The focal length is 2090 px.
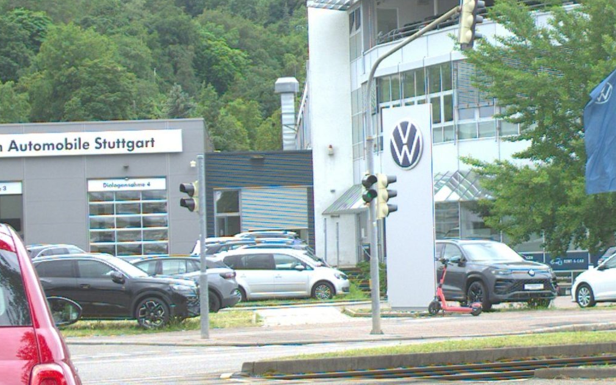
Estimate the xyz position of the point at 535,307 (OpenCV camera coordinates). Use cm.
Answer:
(501, 251, 4605)

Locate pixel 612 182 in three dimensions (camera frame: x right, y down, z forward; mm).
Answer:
(9447, -298, 64779)

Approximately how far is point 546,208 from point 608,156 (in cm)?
440

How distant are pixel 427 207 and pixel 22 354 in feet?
127

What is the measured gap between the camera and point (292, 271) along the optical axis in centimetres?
6257

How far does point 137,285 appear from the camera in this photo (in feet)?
139

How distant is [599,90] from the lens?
74068mm

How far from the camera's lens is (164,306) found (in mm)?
42334

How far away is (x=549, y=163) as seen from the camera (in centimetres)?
7979

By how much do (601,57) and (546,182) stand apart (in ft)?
14.4

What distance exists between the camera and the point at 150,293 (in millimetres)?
42478

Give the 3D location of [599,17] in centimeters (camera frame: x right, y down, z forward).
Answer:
(944, -562, 6770)

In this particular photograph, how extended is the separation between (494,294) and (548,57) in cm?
2359

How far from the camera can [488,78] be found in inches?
2805

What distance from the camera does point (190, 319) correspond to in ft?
139

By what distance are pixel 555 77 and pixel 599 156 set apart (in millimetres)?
3032

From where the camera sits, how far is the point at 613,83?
66.3 m

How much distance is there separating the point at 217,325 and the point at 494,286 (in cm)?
725
